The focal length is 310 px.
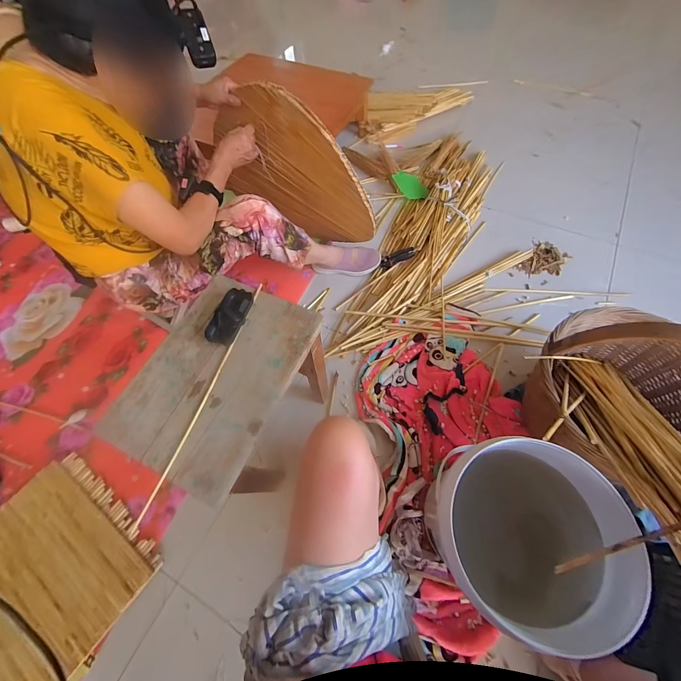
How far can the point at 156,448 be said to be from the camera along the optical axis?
481 mm

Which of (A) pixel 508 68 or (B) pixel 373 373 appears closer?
(B) pixel 373 373

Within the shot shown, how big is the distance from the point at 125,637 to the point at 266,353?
2.514 feet

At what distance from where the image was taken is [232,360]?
540mm

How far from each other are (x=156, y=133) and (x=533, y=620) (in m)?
1.345

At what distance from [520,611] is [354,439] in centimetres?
61.2

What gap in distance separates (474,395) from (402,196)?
2.988ft

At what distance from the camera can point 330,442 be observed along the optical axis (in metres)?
0.439

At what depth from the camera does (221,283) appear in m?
0.615

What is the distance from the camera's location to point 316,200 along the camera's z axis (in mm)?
977

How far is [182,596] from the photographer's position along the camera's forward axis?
0.751 metres

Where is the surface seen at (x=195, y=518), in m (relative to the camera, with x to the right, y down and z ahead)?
(-0.382, 0.470, 0.811)

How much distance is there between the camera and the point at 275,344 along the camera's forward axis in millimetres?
552

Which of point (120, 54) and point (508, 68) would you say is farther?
point (508, 68)

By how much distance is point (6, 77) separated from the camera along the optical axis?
1.590ft

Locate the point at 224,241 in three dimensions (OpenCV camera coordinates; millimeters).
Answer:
(-297, -252, 784)

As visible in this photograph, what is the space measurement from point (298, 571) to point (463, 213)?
1269mm

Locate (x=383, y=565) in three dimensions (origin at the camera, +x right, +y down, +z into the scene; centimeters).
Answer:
(6.6, 34.2, 46.8)

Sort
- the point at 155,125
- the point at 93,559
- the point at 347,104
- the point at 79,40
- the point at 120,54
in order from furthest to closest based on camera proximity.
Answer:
the point at 347,104 → the point at 93,559 → the point at 155,125 → the point at 120,54 → the point at 79,40

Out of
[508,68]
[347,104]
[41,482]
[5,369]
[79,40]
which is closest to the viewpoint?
[79,40]

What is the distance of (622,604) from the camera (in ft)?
1.474

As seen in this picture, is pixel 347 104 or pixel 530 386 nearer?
pixel 530 386

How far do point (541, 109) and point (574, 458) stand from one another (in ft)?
6.559
